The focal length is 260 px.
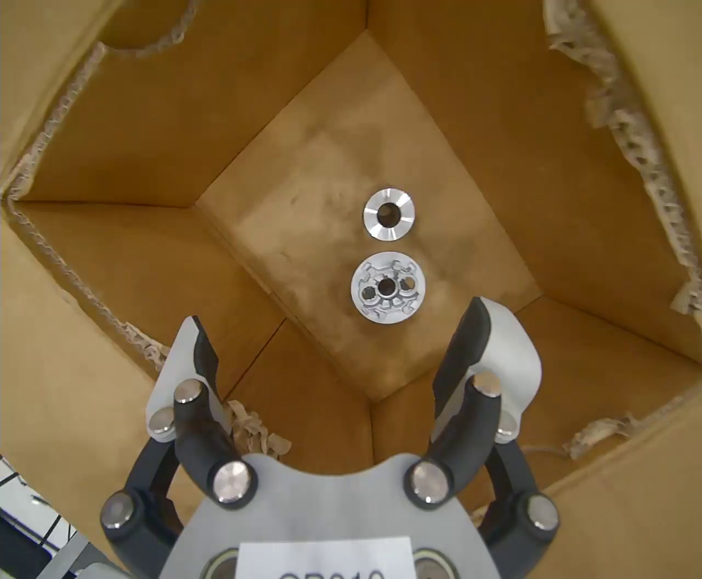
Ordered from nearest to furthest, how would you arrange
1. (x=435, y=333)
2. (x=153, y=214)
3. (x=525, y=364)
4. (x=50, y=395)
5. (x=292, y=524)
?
(x=292, y=524)
(x=525, y=364)
(x=50, y=395)
(x=153, y=214)
(x=435, y=333)

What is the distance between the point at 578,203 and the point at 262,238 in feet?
0.779

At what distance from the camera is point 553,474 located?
14.1 cm

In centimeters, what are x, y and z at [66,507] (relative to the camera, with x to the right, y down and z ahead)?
(-16.1, 12.7, 13.7)

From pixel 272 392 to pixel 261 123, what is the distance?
8.54 inches

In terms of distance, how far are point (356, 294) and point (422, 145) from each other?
141 mm

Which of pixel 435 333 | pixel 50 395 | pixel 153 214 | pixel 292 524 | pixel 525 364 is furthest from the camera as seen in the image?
pixel 435 333

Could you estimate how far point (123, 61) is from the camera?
0.337ft

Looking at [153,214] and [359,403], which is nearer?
[153,214]

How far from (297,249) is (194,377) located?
0.184 meters

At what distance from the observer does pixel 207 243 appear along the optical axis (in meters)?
0.239

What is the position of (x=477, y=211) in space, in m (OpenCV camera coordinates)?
(0.121, -0.068, 0.238)

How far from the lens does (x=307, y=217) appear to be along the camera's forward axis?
0.811 feet

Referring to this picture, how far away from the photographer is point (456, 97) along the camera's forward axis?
16.6 cm

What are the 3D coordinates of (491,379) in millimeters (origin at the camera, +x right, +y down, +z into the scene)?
(42, 26, 75)

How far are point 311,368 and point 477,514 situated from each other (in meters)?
0.157

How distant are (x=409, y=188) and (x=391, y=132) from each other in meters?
0.050

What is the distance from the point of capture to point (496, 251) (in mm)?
247

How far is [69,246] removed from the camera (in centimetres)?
13.0

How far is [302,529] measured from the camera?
0.171 feet

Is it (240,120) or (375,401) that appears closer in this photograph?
(240,120)

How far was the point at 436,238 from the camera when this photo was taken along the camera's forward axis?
0.814 ft

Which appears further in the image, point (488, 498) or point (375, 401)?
point (375, 401)
